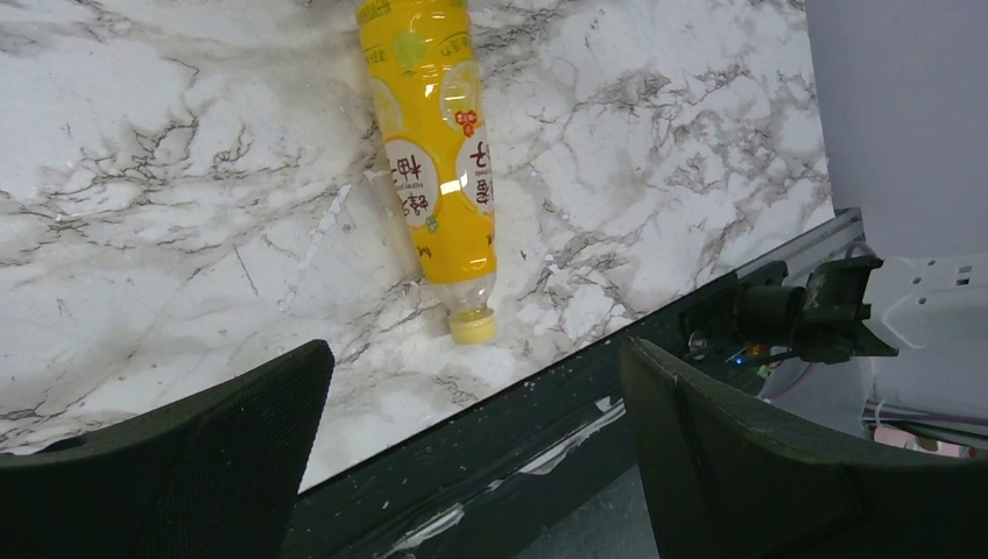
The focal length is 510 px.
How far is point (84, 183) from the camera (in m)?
0.249
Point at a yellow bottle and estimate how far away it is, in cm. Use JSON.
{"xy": [416, 43], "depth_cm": 27.5}
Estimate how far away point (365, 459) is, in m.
0.329
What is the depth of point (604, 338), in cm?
44.9
